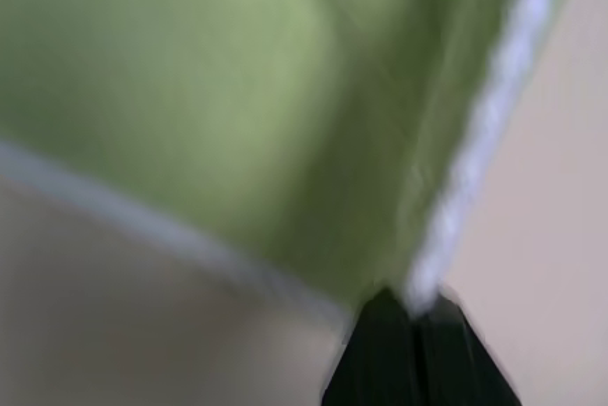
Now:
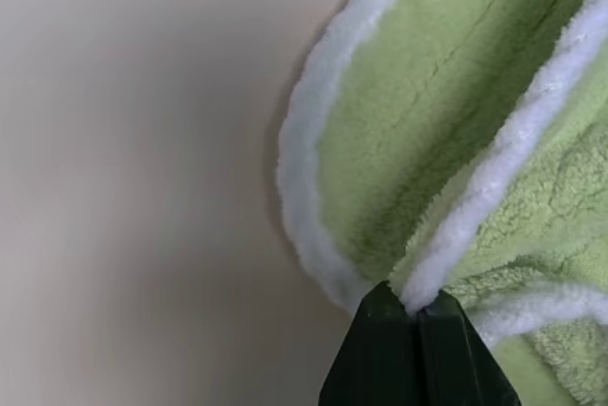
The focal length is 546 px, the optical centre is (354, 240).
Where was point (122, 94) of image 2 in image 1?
out of view
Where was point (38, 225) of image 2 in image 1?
out of view
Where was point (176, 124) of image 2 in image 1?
out of view
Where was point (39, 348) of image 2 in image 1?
out of view
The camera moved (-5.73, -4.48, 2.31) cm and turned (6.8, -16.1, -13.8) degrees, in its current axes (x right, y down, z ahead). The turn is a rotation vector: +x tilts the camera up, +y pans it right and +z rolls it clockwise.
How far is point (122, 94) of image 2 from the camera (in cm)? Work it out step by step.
In image 1: out of view, so can't triangulate
Estimated depth ≈ 14.5 cm
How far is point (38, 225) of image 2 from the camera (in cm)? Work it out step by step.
In image 1: out of view, so can't triangulate
Estimated depth ≈ 14.6 cm
